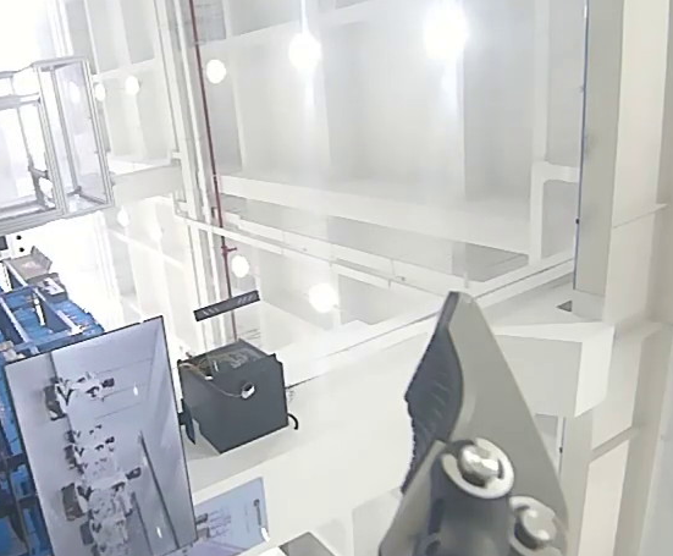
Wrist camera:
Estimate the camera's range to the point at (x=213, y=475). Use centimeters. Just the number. 316.1
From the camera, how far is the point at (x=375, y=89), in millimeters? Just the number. 5229
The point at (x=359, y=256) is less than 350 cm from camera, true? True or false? False.
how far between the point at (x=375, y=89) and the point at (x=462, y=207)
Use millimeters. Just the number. 1220
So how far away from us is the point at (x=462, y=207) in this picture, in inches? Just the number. 209.6
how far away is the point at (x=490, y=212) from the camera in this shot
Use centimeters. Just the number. 529.4
